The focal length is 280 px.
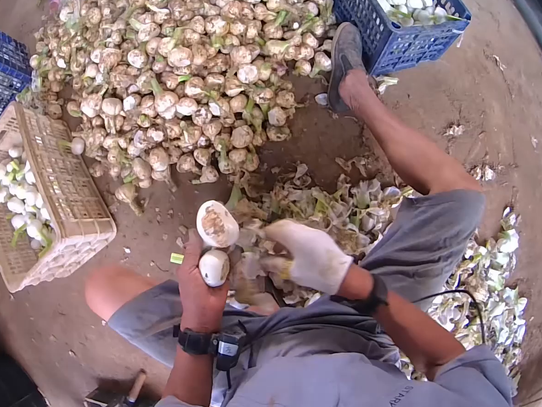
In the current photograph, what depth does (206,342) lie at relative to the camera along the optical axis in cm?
37.4

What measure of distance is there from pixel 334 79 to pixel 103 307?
2.500 ft

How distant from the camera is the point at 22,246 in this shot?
0.677m

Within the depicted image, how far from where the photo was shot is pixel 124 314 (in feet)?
1.443

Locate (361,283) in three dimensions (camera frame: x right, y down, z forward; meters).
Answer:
(0.124, 0.106, 0.357)

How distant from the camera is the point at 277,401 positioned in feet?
0.874

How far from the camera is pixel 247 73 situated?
652mm

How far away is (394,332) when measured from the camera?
0.358 metres

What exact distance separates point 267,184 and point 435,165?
0.438m

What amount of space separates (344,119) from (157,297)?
25.47 inches

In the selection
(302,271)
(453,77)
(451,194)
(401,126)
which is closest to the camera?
(302,271)

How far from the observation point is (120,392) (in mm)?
774

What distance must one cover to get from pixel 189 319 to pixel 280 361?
0.153 metres

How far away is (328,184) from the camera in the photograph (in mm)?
760

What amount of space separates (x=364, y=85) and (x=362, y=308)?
537 mm

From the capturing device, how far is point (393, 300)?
35.0 cm

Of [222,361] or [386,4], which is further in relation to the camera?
[386,4]

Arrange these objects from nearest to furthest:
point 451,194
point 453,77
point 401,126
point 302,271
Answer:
point 302,271 < point 451,194 < point 401,126 < point 453,77

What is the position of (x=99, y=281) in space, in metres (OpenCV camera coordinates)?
(-0.310, 0.150, 0.440)

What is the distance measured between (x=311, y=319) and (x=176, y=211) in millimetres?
495

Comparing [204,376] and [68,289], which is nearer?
[204,376]

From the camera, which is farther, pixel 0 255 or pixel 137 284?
pixel 0 255

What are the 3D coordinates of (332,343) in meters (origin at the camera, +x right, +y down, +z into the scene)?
(0.107, 0.225, 0.413)
